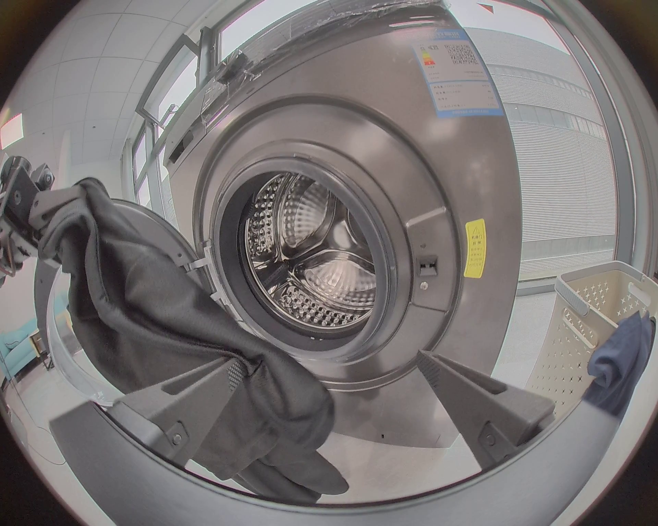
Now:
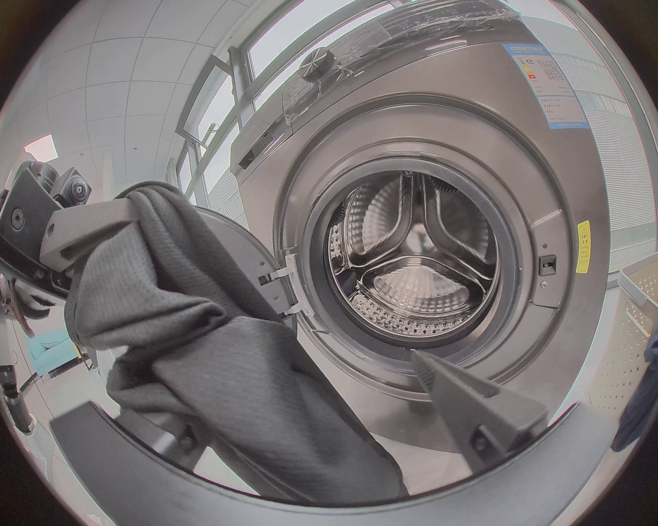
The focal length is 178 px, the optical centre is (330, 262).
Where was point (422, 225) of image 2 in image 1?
[344, 221]
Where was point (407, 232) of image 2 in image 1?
[331, 228]
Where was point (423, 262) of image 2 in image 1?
[349, 257]
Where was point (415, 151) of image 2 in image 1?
[293, 152]
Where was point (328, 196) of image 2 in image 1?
[229, 194]
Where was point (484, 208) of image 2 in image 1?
[353, 206]
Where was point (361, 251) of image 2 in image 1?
[292, 243]
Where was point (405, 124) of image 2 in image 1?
[290, 125]
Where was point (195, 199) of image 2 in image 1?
[147, 184]
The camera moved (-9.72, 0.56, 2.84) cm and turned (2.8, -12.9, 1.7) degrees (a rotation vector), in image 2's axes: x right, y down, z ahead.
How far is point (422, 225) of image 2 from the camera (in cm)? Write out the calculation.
In image 1: (344, 221)
Lens distortion: too large to triangulate
Depth: about 43.6 cm
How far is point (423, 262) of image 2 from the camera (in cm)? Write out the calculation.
In image 1: (349, 257)
Lens distortion: too large to triangulate
Depth: about 46.8 cm
